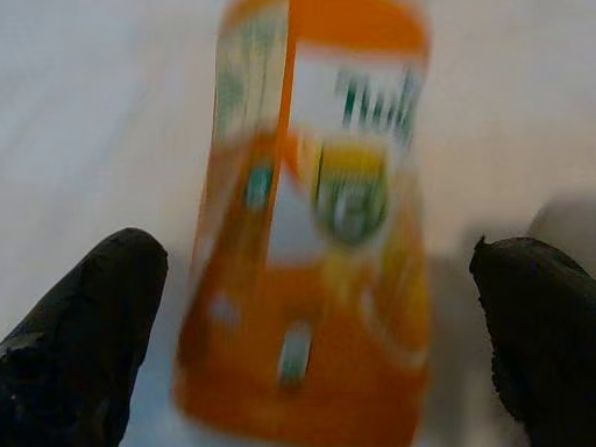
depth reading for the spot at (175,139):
0.138 meters
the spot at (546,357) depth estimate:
0.075 meters
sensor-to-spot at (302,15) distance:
0.096 meters
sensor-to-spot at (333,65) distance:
0.094 meters
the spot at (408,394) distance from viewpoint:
0.089 meters
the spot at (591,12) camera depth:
0.161 meters
